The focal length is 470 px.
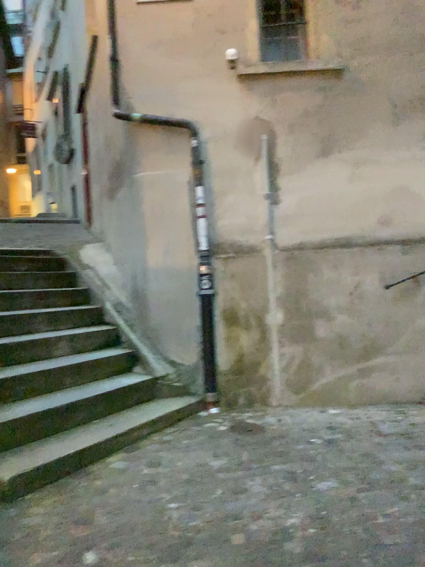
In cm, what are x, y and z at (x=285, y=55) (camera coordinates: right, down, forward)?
(68, -205, 435)

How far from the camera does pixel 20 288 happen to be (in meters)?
4.49

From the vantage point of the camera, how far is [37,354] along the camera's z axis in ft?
12.0

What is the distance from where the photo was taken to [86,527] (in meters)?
2.14

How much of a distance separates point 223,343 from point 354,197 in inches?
66.6

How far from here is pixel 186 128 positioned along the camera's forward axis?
4.14 meters

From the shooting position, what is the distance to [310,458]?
2795mm

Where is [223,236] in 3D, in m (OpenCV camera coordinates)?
(0.10, -0.35, 4.04)

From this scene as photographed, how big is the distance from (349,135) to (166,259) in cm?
195

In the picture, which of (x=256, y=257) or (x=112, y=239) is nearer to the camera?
(x=256, y=257)

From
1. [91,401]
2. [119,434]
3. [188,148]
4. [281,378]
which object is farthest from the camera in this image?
[188,148]

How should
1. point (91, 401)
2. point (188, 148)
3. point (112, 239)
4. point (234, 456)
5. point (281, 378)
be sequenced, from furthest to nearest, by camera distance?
point (112, 239)
point (188, 148)
point (281, 378)
point (91, 401)
point (234, 456)

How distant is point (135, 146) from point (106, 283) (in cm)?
141

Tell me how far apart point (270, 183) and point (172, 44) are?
150cm

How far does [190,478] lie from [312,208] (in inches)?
96.8

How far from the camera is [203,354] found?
12.7ft

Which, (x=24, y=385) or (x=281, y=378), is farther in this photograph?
(x=281, y=378)

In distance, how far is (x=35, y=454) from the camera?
2.67m

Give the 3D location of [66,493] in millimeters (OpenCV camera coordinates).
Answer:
(-748, 1116, 2426)

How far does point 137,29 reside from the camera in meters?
4.13

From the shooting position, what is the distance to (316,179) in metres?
4.10

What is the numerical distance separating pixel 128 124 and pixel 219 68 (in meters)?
0.94

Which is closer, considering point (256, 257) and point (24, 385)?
point (24, 385)
